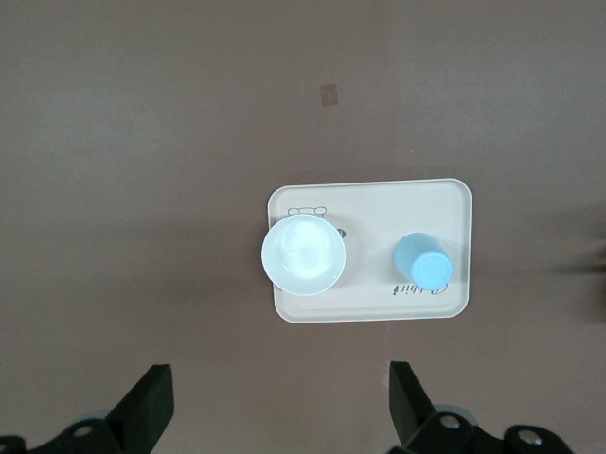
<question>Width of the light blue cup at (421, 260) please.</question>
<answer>2.4 inches</answer>
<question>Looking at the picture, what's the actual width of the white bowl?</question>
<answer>4.7 inches</answer>
